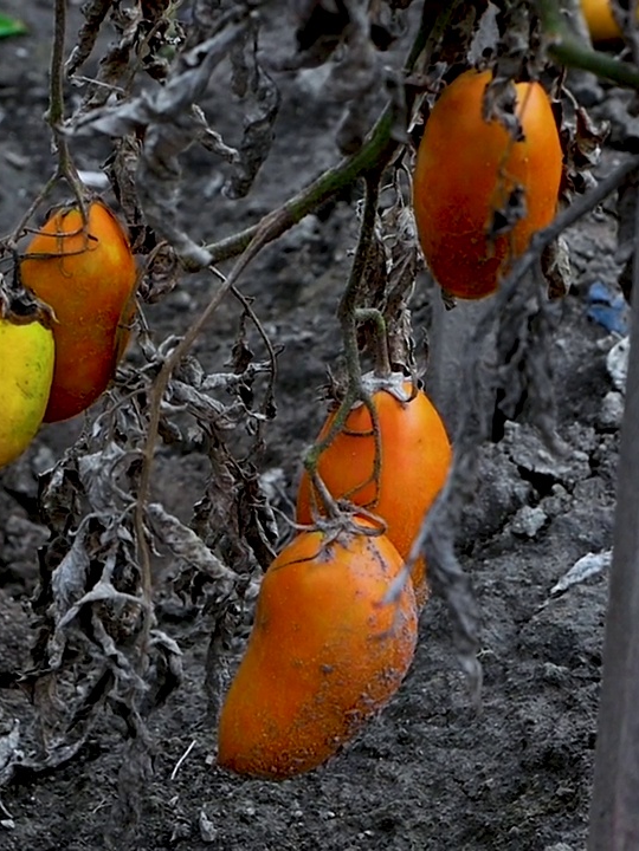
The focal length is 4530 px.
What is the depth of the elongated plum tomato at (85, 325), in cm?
139.0
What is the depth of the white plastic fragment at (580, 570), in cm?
161.3
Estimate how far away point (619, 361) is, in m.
1.751
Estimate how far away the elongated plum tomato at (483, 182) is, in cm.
131.8
